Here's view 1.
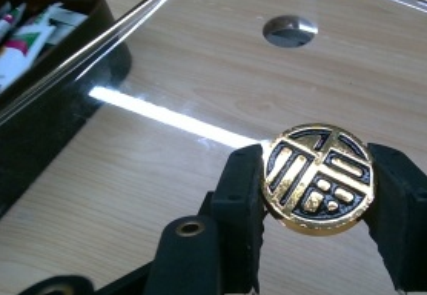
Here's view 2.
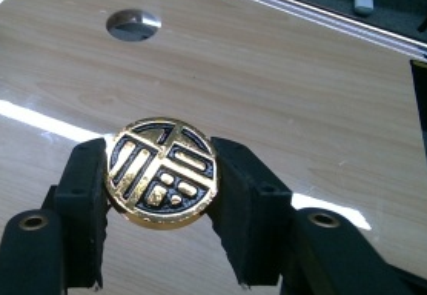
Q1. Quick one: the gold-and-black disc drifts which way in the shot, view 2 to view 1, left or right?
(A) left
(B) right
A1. (B) right

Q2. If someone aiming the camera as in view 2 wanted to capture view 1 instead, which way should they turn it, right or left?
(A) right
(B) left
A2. (B) left

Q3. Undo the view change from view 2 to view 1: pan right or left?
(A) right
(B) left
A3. (A) right

